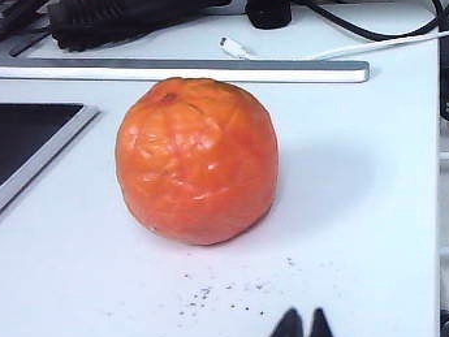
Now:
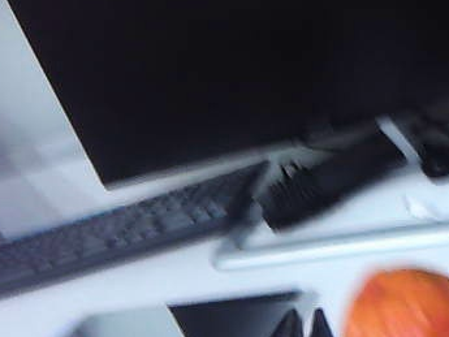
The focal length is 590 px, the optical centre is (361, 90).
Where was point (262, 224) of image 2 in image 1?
[47, 36]
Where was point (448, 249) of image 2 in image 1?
[256, 86]
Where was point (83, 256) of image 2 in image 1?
out of view
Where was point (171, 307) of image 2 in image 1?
out of view
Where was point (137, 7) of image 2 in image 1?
out of view
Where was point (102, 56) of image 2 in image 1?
out of view
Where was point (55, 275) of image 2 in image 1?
out of view
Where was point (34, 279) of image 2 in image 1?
out of view
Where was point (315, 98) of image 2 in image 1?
out of view
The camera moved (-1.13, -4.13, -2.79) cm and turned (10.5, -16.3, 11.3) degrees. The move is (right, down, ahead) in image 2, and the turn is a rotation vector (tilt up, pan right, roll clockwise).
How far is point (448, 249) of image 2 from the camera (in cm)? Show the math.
Match in image 1: (256, 86)
Lens distortion: small
With the camera's turn undone = (256, 86) rotated by (-10.5, 16.3, -11.3) degrees = (436, 199)
Parallax in y = 199 - 249 = -50 px
Pixels from centre = 199 - 90 = 109 px
Depth = (focal length * move down - pixels from centre * move ahead) / parallax = (590 * (-4.13) - 109 * (-2.79)) / (-50) = (-2436.7 - (-304.11)) / (-50) = -2132.59 / (-50) = 42.7 cm
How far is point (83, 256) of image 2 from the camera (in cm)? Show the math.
Match in image 1: out of view, so can't triangulate
Estimated depth: about 63.3 cm
